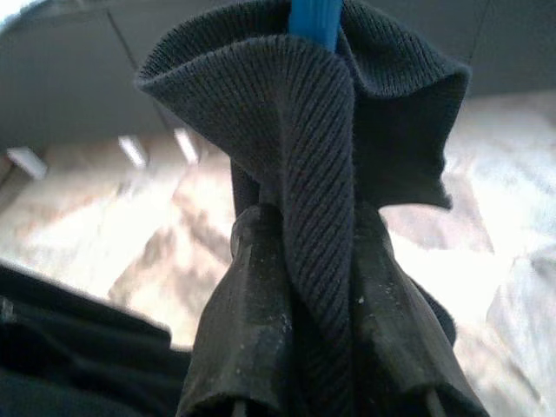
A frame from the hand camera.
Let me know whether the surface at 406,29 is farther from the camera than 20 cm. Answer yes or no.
No
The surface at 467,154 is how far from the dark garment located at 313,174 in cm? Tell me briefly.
Estimated: 110.6 cm.
